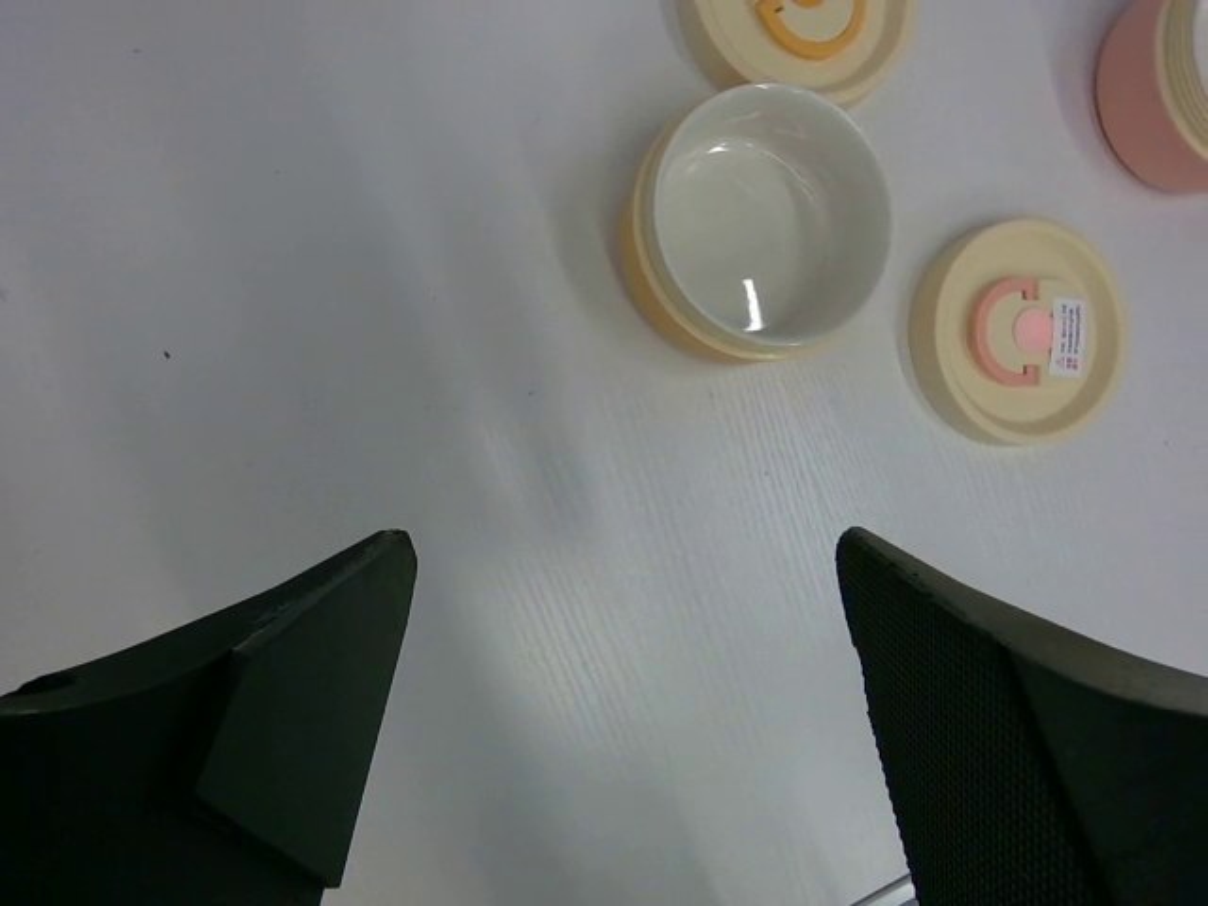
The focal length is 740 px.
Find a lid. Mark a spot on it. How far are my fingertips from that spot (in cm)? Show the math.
Where the fingertips would meet: at (618, 549), depth ≈ 14.9 cm
Lid: at (1016, 316), depth ≈ 36.9 cm
Ahead = object depth − fingertip depth = 36.9 − 14.9 = 22.0 cm
Right of the fingertips ≈ 20.2 cm
Down from the fingertips ≈ -8.9 cm
Straight-line distance = √(ahead² + right² + down²) = √(22.0² + 20.2² + (-8.9)²) = 31.2 cm
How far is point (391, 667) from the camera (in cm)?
13.9
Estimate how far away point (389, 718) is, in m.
0.320
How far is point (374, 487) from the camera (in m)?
0.318
